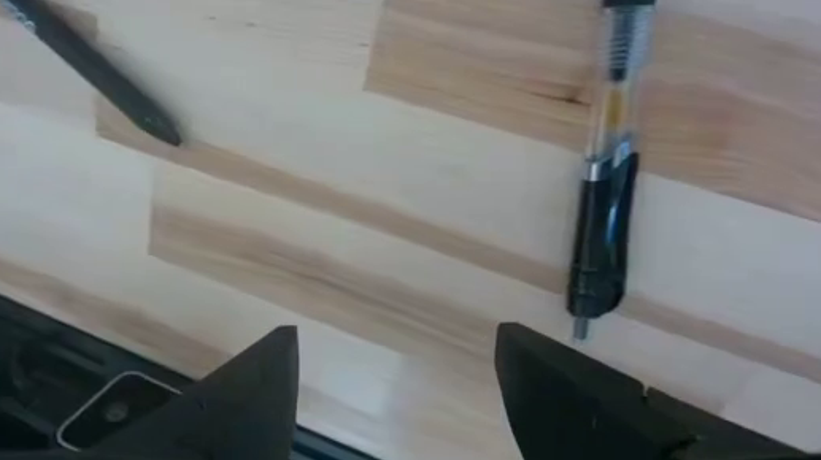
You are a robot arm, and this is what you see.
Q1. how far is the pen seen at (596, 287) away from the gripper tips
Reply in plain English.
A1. The distance separating the pen seen at (596, 287) from the fingertips is 3.2 in.

